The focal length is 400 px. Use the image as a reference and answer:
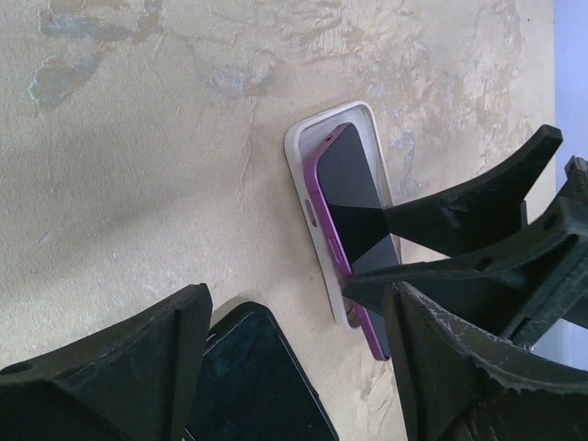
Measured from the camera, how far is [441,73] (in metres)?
0.332

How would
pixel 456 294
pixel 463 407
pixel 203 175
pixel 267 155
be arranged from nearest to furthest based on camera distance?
pixel 463 407 < pixel 456 294 < pixel 203 175 < pixel 267 155

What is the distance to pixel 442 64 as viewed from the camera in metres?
0.330

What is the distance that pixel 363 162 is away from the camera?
266 mm

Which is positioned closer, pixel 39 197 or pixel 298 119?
pixel 39 197

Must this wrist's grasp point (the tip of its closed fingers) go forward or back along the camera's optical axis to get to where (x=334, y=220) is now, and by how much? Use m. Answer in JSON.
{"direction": "forward", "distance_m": 0.081}

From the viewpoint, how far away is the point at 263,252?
23.5 cm

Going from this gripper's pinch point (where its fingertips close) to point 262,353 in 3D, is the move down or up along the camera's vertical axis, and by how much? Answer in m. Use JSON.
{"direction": "down", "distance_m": 0.051}

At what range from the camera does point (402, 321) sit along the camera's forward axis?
12.6 cm

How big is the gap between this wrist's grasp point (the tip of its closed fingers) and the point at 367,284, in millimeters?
72

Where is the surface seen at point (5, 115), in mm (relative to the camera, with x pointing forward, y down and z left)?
(153, -39, 107)

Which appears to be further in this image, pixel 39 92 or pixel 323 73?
pixel 323 73

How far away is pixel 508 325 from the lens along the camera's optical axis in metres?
0.169

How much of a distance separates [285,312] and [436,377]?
6.58 inches

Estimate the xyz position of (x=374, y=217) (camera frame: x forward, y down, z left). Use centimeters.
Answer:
(26.8, -0.2, -5.5)

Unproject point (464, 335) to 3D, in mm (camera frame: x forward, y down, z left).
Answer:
(89, 27, -40)

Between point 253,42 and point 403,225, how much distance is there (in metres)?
0.151

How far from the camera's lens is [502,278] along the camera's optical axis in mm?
163

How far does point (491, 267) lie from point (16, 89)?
202mm

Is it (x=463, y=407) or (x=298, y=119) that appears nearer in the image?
(x=463, y=407)

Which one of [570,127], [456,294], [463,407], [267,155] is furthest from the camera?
[570,127]

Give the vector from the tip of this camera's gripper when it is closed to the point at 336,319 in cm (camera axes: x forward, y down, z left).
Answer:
(13.3, 4.4, -2.9)

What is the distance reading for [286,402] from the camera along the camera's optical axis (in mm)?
246

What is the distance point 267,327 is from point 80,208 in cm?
11.6

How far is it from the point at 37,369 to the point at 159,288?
12.7cm

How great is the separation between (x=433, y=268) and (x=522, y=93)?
36.6 centimetres

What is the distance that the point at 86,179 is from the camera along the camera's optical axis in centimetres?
17.3
